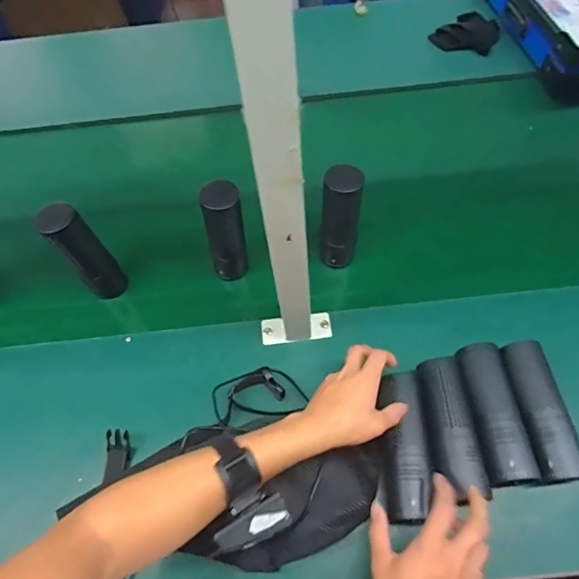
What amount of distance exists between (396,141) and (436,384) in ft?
1.700

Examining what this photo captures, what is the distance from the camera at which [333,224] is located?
0.645 meters

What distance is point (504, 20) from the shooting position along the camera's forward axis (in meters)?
1.025

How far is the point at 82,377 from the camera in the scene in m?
0.650

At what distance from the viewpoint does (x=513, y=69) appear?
37.30 inches

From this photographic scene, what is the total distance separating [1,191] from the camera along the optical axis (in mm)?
1006

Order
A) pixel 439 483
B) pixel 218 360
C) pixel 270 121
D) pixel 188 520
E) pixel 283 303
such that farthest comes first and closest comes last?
pixel 218 360 → pixel 283 303 → pixel 439 483 → pixel 188 520 → pixel 270 121

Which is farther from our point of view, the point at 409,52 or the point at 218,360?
the point at 409,52

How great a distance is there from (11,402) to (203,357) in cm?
29.5

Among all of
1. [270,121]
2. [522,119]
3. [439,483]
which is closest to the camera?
[270,121]

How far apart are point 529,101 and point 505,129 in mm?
101

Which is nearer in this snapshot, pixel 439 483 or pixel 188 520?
pixel 188 520

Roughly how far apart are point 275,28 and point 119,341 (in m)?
0.517

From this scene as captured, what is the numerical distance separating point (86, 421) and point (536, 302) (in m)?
0.670

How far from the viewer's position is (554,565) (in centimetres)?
48.5

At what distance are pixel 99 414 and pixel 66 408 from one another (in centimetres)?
5.3

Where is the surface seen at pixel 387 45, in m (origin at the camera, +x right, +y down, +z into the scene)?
(0.231, -0.574, 1.039)

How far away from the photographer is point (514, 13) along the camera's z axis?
3.324 ft

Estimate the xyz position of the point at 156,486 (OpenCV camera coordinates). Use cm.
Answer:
(-11.3, 16.7, 37.4)

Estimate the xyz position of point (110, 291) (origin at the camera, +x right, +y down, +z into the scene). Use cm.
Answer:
(-28.0, 0.3, 68.9)

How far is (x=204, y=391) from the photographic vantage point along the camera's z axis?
0.590 metres

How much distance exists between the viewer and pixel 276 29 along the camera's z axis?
26.4 cm

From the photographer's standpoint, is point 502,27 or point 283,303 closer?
point 283,303
